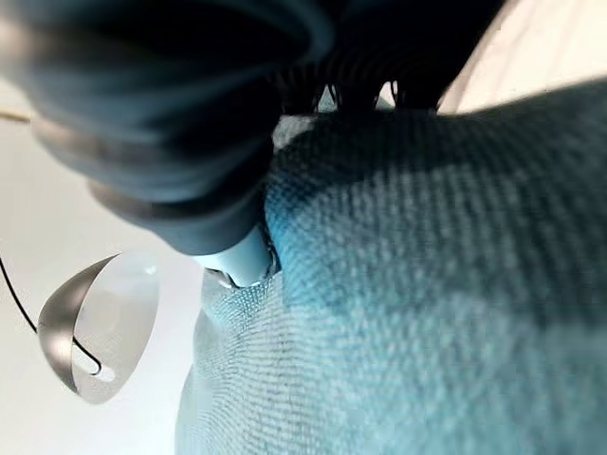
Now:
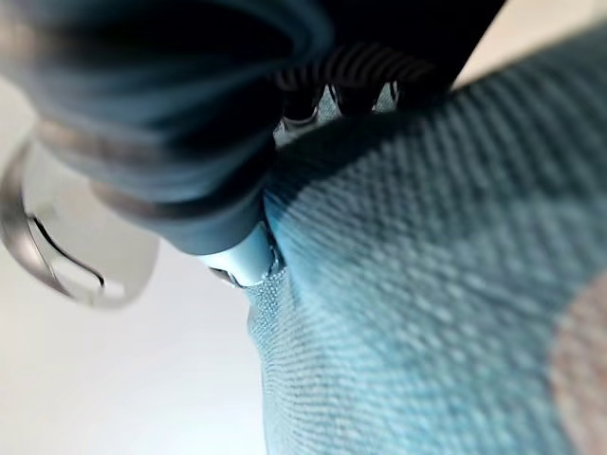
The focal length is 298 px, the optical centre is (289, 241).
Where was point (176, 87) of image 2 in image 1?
on the gripper
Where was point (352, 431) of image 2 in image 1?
out of view
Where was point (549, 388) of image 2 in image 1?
out of view
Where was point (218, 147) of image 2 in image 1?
on the gripper
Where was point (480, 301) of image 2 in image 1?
out of view
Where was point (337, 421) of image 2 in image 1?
out of view
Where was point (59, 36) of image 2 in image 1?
on the gripper
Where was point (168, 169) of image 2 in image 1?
on the gripper
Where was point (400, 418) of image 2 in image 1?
out of view
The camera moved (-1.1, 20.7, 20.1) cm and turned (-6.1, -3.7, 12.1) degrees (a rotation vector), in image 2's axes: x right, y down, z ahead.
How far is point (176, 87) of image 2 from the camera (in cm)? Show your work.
Match in image 1: it moves with the camera, so can't triangulate
Depth by eye: about 4.6 cm
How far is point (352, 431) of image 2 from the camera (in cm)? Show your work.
Match in image 1: out of view, so can't triangulate
Depth by eye: about 8.1 cm
